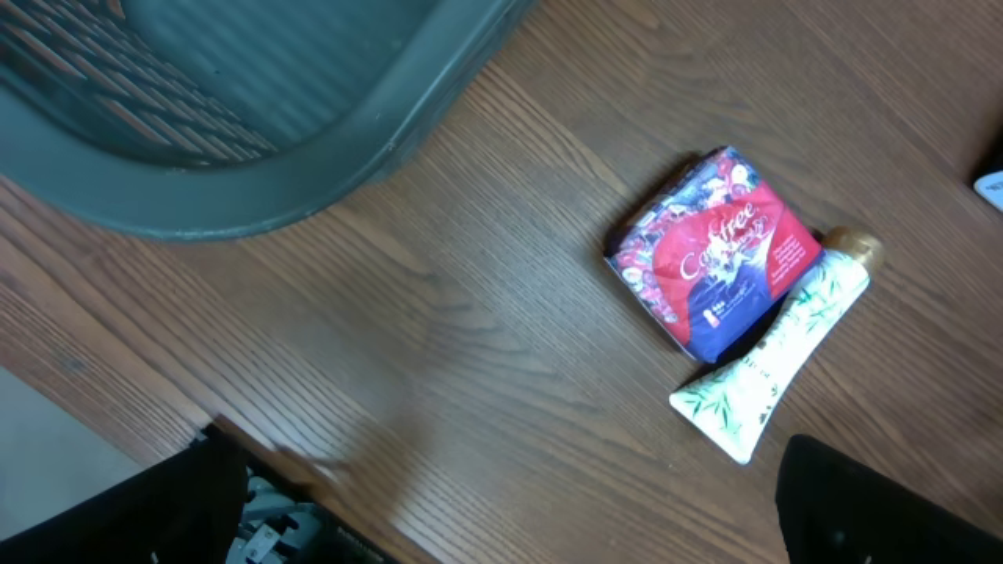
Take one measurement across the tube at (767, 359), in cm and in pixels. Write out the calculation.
Physical size ≈ 21.6 cm
Edges: (705, 432), (872, 237)
Apparent size = √((872 - 705)² + (432 - 237)²) = 257 px
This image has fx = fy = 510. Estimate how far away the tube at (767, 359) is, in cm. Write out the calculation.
Depth = focal length × physical size / apparent size = 510 × 21.6 / 257 = 42.9 cm
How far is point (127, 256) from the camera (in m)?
0.39
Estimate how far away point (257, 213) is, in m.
0.18
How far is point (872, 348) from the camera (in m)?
0.46
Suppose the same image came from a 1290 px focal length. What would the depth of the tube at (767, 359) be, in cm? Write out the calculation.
Depth = focal length × physical size / apparent size = 1290 × 21.6 / 257 = 108.4 cm
